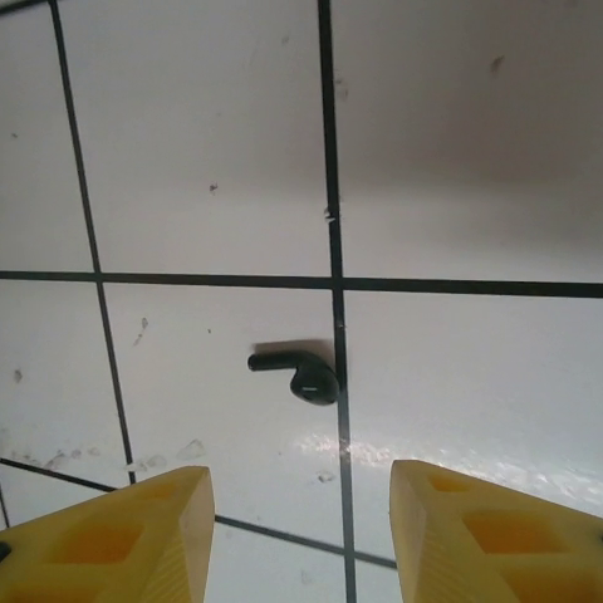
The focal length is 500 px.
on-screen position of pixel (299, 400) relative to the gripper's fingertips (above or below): Above.
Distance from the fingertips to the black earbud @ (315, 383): 6.6 centimeters.
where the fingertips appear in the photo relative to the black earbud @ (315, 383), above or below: Below.
